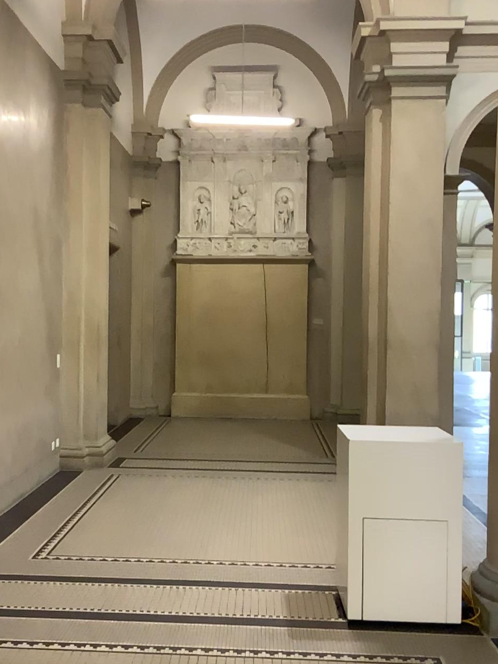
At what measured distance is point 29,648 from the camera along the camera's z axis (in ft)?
13.3

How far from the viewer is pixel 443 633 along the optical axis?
4.53 m

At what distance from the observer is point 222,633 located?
14.2ft

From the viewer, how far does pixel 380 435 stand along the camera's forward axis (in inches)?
185

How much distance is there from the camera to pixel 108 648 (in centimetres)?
409

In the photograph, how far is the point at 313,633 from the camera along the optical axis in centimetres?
441
